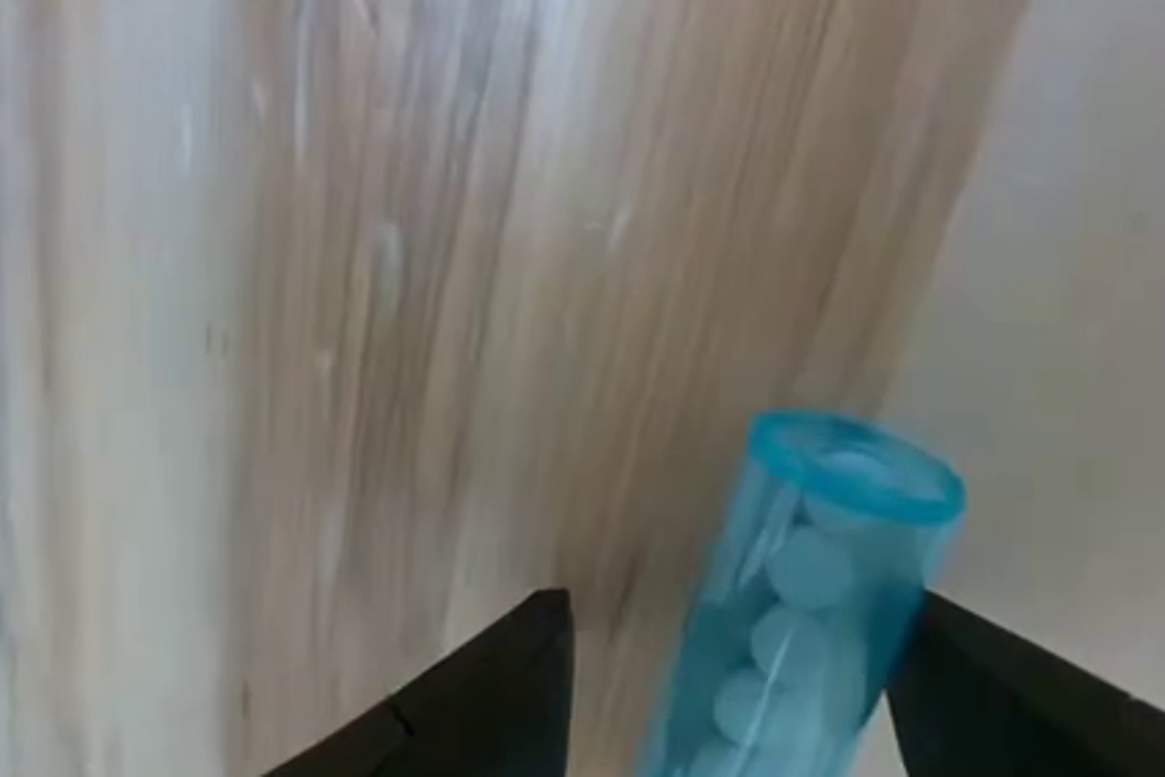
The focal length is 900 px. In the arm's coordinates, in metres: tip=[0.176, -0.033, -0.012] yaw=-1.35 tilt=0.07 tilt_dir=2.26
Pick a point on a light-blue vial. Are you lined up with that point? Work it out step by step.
Light-blue vial: at (846, 505)
Spot straight below the gripper: (728, 630)
Offset right in the image: about 0.010 m
Offset up in the image: about 0.023 m
Image right, in the arm's axes = (cos(yaw), sin(yaw)) = (cos(-1.35), sin(-1.35)) = (0.219, -0.976)
Image up, in the arm's axes = (-sin(yaw), cos(yaw)) = (0.976, 0.219)
Move = offset right * image right + offset up * image up = 0.010 * (0.219, -0.976) + 0.023 * (0.976, 0.219) = (0.025, -0.005) m
Goal = tip + move = (0.176, -0.033) + (0.025, -0.005) = (0.201, -0.038) m
Distance to move = sqrt(0.025^2 + (-0.005)^2) = 0.025 m
Lined up (within 0.02 m)? 0.025 >= 0.02, so no
